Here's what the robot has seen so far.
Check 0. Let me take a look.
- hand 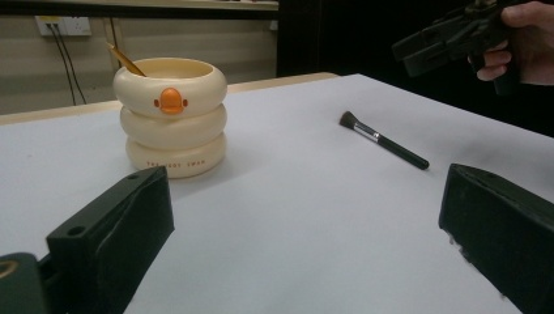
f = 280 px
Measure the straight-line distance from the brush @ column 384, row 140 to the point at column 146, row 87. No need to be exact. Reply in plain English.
Roughly 0.29 m in a straight line.
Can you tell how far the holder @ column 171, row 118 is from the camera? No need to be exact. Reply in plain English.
About 0.24 m.
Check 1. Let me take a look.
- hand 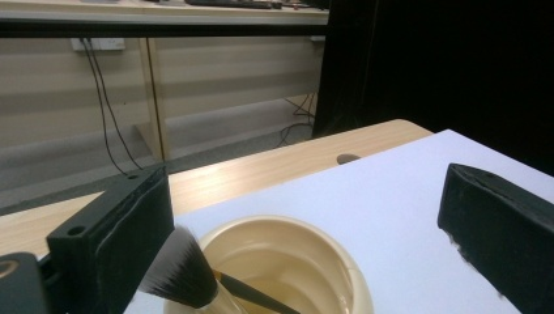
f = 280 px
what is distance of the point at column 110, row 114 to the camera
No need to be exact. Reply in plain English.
1.21 m or so.
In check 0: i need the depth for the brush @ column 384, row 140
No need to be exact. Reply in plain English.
I'd estimate 0.38 m.
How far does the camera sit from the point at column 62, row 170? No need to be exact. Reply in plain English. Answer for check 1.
It's about 1.28 m away.
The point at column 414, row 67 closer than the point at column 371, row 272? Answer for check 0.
No.
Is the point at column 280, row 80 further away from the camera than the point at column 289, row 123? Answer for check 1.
No.
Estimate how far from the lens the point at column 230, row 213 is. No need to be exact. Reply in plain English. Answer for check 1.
Close to 0.30 m.
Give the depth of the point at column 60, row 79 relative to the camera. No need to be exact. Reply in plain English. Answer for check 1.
Approximately 1.05 m.
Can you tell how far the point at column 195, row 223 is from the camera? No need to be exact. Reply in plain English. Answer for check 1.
It's roughly 0.29 m from the lens.
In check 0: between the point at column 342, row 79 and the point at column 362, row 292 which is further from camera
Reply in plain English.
The point at column 342, row 79 is the farther one.
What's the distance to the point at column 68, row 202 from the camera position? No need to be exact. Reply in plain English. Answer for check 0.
0.24 m, roughly.
